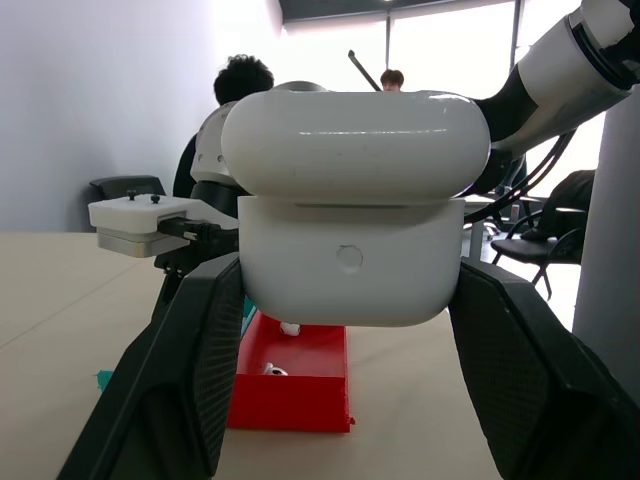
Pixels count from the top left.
Measure the straight-line distance from the spot at pixel column 472, row 387 to the spot at pixel column 252, row 223. Measure in centimeters. Answer in a sentence.
Answer: The distance from the spot at pixel column 472, row 387 to the spot at pixel column 252, row 223 is 5.9 cm.
Say which is nearer to the lens: the spot at pixel column 344, row 182 or the spot at pixel column 271, row 328. Answer in a sentence.
Answer: In this photo, of the spot at pixel column 344, row 182 and the spot at pixel column 271, row 328, the one closer to the camera is the spot at pixel column 344, row 182.
Find the depth of the spot at pixel column 252, row 223. Measure in centimeters. Answer in a sentence.
Answer: In this image, the depth of the spot at pixel column 252, row 223 is roughly 8.7 cm.
How far back from the lens is the spot at pixel column 64, row 310 (centimeters)? Answer in a sentence.
Answer: The distance from the camera to the spot at pixel column 64, row 310 is 38.3 cm.
